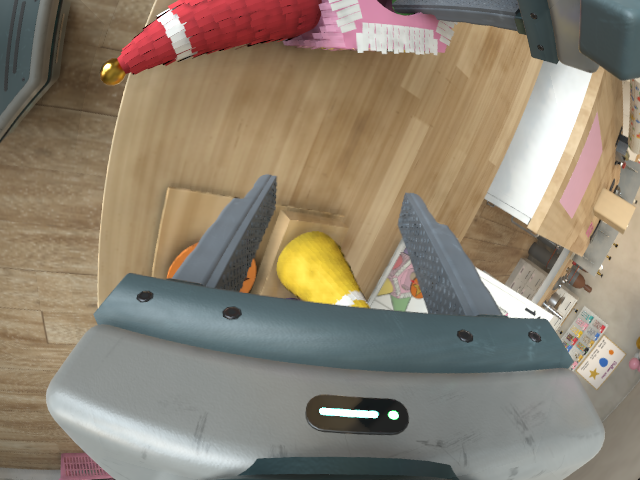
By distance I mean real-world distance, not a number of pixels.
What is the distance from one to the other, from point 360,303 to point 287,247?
0.345 feet

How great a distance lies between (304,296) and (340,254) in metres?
0.06

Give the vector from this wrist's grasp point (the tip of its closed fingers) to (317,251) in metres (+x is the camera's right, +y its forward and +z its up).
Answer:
(-0.015, 0.137, -0.038)

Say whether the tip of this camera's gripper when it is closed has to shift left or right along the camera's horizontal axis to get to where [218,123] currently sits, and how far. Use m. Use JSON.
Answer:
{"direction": "left", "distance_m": 0.108}

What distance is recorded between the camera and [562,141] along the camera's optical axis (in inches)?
23.79

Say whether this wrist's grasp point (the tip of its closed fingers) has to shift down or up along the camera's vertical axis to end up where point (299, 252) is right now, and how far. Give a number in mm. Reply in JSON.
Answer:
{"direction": "down", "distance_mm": 39}

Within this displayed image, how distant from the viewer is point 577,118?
1.860ft

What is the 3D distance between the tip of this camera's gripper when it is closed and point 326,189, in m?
0.18

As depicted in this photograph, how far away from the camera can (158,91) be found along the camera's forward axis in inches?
9.04

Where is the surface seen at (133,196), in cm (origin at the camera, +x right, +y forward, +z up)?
(-17.7, 26.6, 4.1)

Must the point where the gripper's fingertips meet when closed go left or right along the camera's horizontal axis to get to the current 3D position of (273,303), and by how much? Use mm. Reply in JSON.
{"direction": "left", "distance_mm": 24}

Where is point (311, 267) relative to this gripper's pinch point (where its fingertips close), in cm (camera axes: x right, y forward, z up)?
(-2.2, 12.7, -5.5)

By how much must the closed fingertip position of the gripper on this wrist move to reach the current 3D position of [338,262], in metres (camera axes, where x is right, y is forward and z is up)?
(0.007, 0.136, -0.050)

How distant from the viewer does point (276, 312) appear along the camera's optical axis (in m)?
0.07

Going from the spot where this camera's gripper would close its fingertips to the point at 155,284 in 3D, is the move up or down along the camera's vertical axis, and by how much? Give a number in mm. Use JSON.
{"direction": "down", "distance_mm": 38}

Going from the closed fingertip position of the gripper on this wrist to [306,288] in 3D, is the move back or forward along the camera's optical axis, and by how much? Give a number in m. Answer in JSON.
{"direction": "forward", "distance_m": 0.128}

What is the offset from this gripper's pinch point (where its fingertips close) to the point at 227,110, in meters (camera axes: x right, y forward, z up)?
(-0.099, 0.067, 0.095)

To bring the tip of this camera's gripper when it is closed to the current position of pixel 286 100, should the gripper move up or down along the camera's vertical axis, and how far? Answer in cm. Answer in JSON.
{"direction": "up", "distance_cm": 11.4}

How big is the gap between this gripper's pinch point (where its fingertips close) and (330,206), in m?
0.20

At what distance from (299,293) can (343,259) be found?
6.3cm
